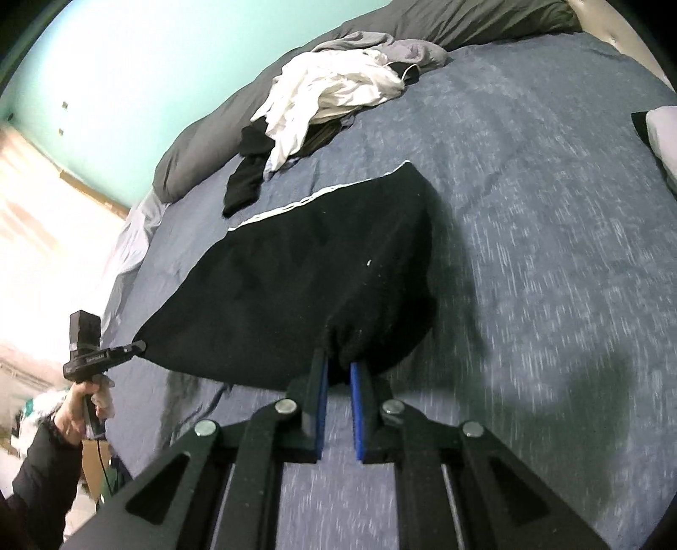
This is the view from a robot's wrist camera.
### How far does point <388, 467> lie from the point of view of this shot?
6.8 inches

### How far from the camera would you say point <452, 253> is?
8.8 inches

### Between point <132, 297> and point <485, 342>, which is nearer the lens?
point <485, 342>

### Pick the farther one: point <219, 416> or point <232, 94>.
point <232, 94>

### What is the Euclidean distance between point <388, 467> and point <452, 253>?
7.7 inches

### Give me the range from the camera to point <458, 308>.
7.9 inches

